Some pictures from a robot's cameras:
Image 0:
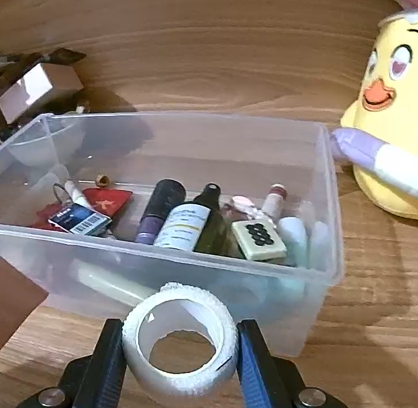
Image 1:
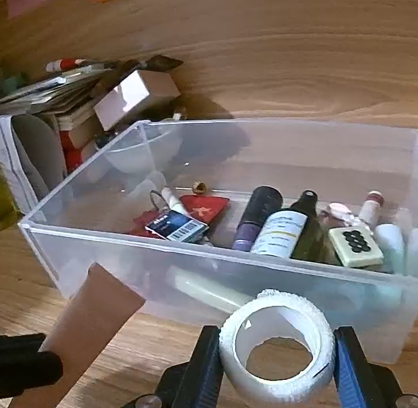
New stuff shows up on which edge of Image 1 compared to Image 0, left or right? left
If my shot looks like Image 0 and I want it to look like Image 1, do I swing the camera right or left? left
